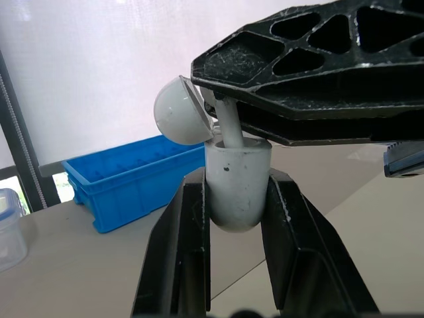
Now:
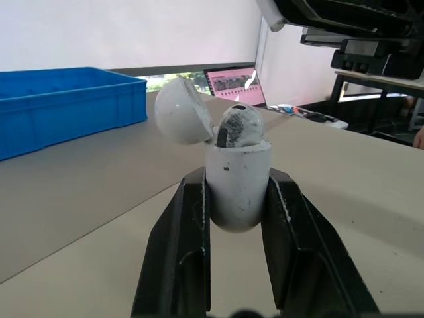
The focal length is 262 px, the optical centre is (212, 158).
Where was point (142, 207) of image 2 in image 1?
[241, 282]
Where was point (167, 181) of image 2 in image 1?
hidden
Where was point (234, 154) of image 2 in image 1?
moved
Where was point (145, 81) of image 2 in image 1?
hidden
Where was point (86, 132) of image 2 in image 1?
hidden
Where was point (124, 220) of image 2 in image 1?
[223, 299]
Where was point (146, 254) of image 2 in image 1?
on the gripper
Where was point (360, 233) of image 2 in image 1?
out of view
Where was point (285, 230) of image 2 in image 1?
on the gripper
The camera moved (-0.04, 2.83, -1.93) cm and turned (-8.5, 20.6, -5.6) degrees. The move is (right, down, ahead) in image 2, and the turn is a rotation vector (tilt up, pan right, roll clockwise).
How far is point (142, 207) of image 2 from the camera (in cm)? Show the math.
Match in image 1: (241, 282)
Lens distortion: small
With the camera's turn undone = (241, 282) rotated by (8.5, -20.6, 5.6) degrees = (136, 238)
Shift in y = 238 − 207 = 31 px
Pixels from centre = 238 − 158 = 80 px
Depth = (focal length × move down − pixels from centre × move ahead) ÷ shift = (262 × 2.83 − 80 × (-1.93)) ÷ 31 = (741.46 − (-154.4)) ÷ 31 = 895.86 ÷ 31 = 28.9 cm
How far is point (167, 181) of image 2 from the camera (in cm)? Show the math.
Match in image 1: hidden, so can't triangulate
Depth by eye ≈ 33.9 cm
